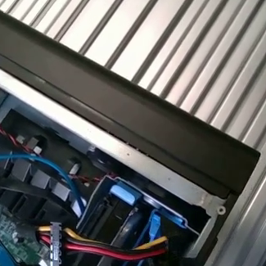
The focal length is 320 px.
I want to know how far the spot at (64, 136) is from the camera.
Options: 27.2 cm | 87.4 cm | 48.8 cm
27.2 cm
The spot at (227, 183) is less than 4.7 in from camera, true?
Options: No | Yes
No
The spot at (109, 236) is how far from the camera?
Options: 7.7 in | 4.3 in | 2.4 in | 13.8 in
7.7 in
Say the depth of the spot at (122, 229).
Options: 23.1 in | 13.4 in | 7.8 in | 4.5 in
7.8 in
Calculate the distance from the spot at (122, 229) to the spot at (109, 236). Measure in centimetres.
0.9 cm
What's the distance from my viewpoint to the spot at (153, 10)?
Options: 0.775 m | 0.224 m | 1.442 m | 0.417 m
0.417 m
